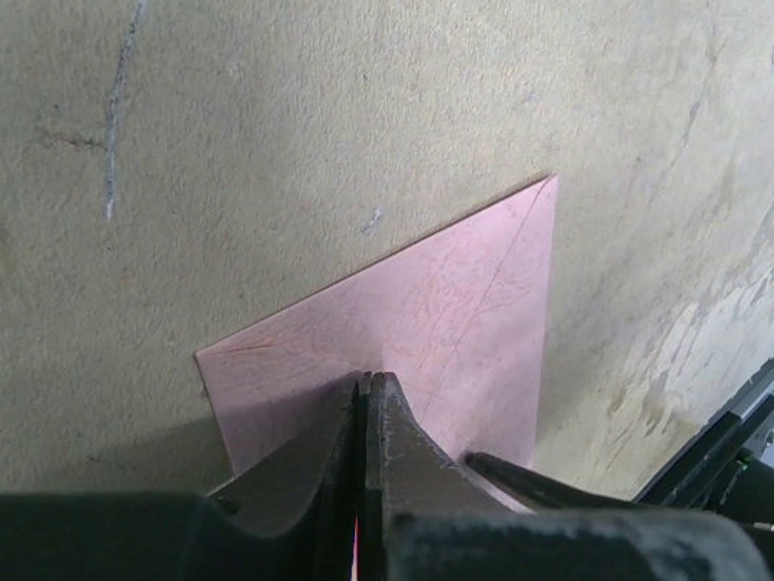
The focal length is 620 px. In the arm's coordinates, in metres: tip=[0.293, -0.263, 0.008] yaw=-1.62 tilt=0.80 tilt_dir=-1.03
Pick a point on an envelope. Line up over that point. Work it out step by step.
Envelope: at (431, 318)
Spot straight below the gripper: (358, 375)
Error right in the image ≈ 0.024 m
Error up in the image ≈ 0.007 m
Image right, in the arm's axes = (cos(yaw), sin(yaw)) = (cos(-1.62), sin(-1.62)) = (-0.049, -0.999)
Image up, in the arm's axes = (-sin(yaw), cos(yaw)) = (0.999, -0.049)
Move = error right × image right + error up × image up = 0.024 × (-0.049, -0.999) + 0.007 × (0.999, -0.049) = (0.006, -0.024) m
Target = tip + move = (0.293, -0.263) + (0.006, -0.024) = (0.299, -0.287) m
Length of the move = √(0.006² + (-0.024)²) = 0.025 m
Lined up already (within 0.02 m)? 0.025 ≥ 0.02, so no
